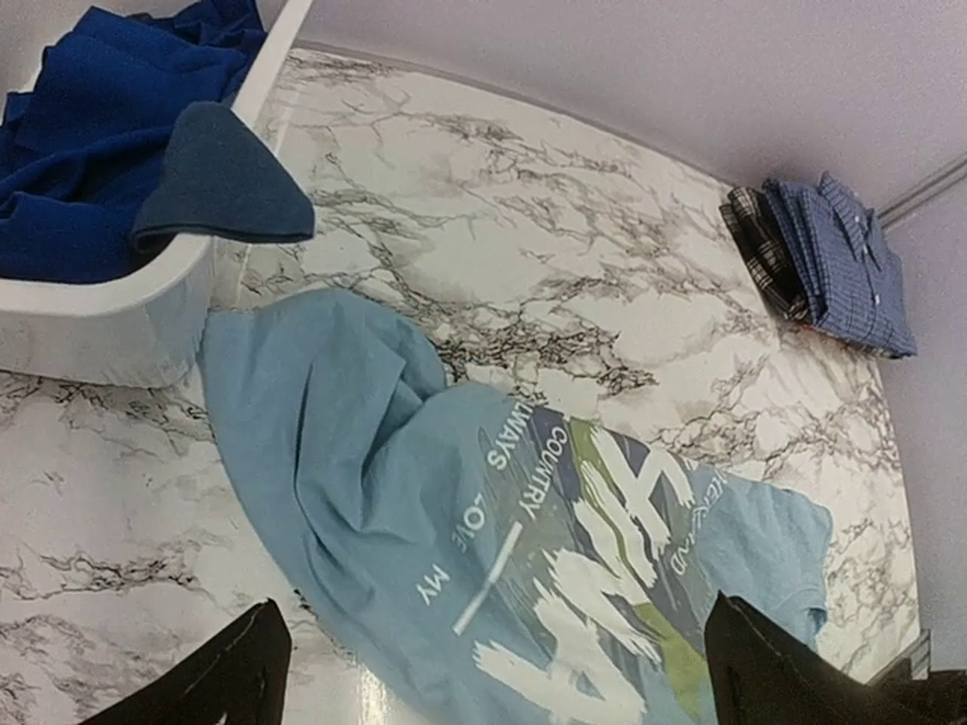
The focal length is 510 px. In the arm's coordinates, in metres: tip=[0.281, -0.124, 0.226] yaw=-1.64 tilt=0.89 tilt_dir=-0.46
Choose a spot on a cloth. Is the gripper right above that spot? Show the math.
Cloth: pixel (222, 188)
Going straight down, the gripper lands at: (347, 584)
Gap right in the image ≈ -0.080 m
Gap up in the image ≈ 0.132 m
Image right, in the arm's axes = (cos(yaw), sin(yaw)) = (cos(-1.64), sin(-1.64)) = (-0.069, -0.998)
Image up, in the arm's axes = (-sin(yaw), cos(yaw)) = (0.998, -0.069)
Move = gap right · image right + gap up · image up = -0.080 · (-0.069, -0.998) + 0.132 · (0.998, -0.069) = (0.137, 0.071) m
Target = tip + move = (0.281, -0.124) + (0.137, 0.071) = (0.418, -0.053) m
Distance to move = √(0.137² + 0.071²) = 0.154 m
Lined up (within 0.02 m)? 0.154 ≥ 0.02, so no
